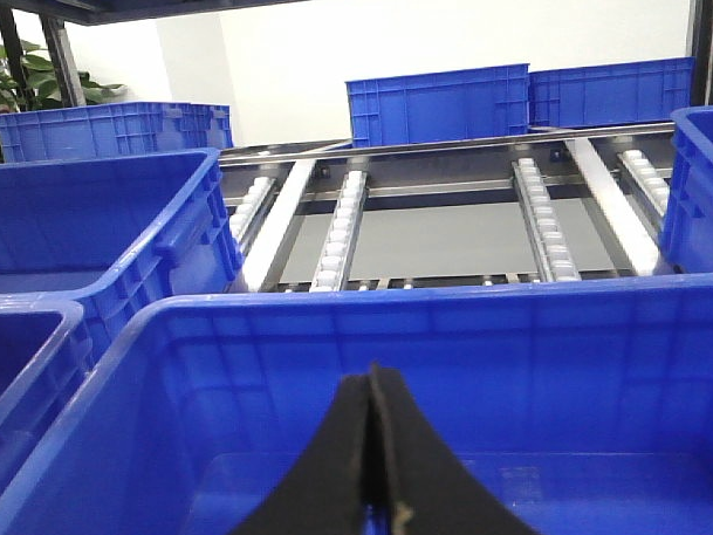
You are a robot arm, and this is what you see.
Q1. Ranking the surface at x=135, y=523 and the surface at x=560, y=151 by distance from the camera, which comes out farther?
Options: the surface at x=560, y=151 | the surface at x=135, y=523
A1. the surface at x=560, y=151

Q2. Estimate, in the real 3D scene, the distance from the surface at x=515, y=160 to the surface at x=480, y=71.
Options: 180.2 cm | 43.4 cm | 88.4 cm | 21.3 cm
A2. 43.4 cm

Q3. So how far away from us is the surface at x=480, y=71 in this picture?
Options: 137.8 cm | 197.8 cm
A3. 137.8 cm

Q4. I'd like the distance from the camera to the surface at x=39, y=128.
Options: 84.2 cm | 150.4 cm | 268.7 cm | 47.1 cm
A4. 150.4 cm

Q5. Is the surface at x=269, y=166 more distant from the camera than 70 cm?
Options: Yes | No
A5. Yes

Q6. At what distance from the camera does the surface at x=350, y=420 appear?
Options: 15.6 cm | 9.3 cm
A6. 9.3 cm

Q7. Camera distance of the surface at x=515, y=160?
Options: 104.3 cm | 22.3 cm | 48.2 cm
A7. 104.3 cm

